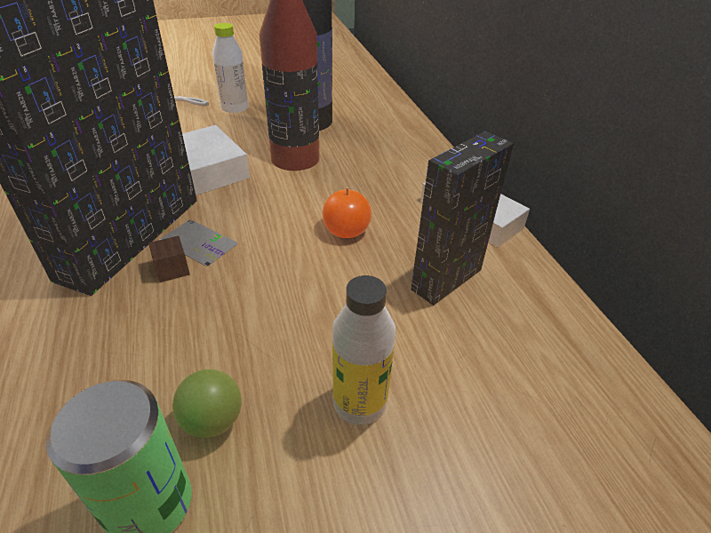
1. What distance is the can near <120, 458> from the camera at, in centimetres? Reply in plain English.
I'd estimate 30.2 centimetres.
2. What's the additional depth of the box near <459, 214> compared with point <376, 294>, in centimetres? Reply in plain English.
12.3 centimetres, approximately.
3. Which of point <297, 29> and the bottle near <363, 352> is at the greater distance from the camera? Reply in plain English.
That's point <297, 29>.
